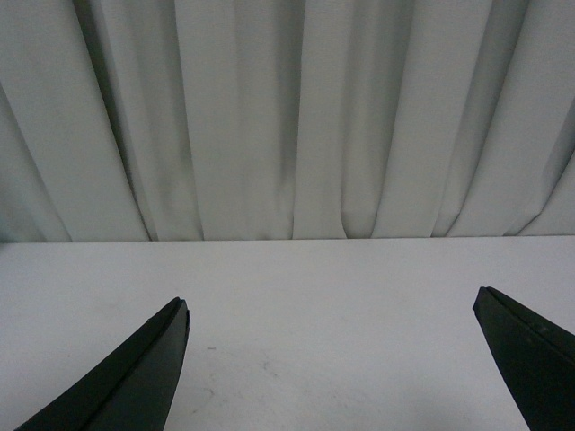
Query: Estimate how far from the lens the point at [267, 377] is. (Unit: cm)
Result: About 36.7 centimetres.
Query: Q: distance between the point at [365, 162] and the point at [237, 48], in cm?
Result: That's roughly 22.1 centimetres.
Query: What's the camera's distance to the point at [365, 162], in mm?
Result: I'd estimate 495 millimetres.
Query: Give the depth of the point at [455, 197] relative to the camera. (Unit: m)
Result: It's roughly 0.531 metres from the lens.
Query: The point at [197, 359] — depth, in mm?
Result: Estimated at 387 millimetres.
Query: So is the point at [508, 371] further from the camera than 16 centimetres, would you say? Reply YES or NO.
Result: NO
